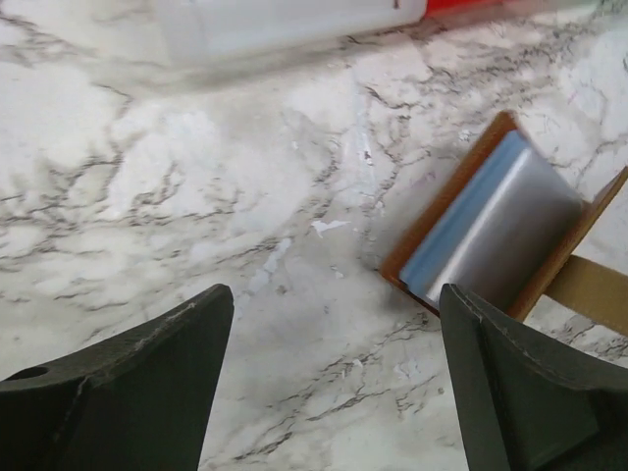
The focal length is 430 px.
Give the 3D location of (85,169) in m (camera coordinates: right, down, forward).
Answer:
(-0.103, -0.030, 0.205)

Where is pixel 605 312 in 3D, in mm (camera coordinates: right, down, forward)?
(105, 28, 141)

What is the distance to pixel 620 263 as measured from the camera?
0.26 m

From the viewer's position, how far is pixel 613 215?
0.26 m

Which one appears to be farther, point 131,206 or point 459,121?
point 459,121

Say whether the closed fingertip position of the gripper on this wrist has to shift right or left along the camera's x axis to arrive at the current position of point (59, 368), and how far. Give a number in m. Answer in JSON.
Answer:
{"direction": "left", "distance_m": 0.054}

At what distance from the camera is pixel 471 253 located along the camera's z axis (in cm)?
20.1

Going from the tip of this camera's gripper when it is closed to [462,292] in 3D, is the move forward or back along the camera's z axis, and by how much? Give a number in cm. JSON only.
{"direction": "back", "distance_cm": 2.0}

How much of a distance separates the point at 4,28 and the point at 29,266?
4.08 inches

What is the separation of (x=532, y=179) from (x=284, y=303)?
140 mm

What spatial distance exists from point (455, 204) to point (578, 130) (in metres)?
0.12

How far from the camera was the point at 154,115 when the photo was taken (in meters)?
0.21

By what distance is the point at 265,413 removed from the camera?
0.22 meters

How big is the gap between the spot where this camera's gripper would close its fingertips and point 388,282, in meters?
0.09

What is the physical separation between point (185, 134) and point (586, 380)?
196 millimetres

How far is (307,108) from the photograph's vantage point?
22.3 centimetres

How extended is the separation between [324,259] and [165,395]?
0.441ft

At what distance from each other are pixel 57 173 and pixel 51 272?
0.146 ft

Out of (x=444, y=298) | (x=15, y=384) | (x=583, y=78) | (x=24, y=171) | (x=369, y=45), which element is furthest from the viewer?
(x=583, y=78)

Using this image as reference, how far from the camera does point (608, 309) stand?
141 millimetres

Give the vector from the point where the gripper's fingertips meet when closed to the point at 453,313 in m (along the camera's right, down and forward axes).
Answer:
(0.035, 0.004, -0.020)

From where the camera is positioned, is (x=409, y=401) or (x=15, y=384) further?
(x=409, y=401)

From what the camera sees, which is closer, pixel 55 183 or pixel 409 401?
pixel 55 183

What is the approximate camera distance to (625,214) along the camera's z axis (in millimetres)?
262

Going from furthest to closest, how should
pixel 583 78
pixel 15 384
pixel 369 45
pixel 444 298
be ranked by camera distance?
1. pixel 583 78
2. pixel 369 45
3. pixel 444 298
4. pixel 15 384

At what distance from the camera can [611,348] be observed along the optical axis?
261mm

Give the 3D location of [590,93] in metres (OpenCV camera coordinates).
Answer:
(0.178, -0.092, 0.256)
